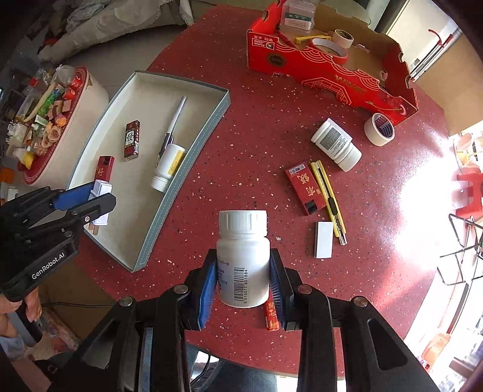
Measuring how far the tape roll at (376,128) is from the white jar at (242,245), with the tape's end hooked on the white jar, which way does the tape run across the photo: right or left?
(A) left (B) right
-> (B) right
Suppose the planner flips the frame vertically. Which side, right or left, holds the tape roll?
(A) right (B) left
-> (A) right
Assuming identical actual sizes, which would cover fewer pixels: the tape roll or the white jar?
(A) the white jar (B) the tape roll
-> (B) the tape roll
